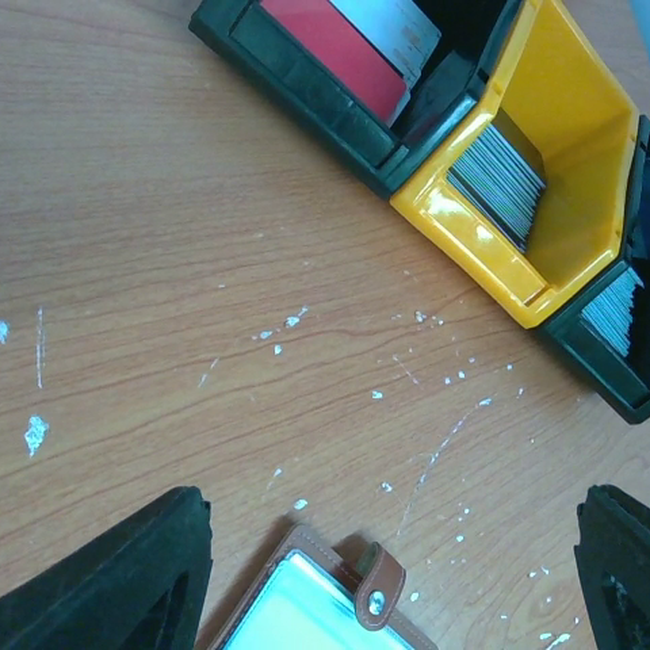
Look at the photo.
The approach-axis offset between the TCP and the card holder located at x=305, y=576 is 0.085 m.
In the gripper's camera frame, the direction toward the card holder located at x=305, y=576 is down.
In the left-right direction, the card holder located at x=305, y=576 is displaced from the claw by 0.035 m to the left.
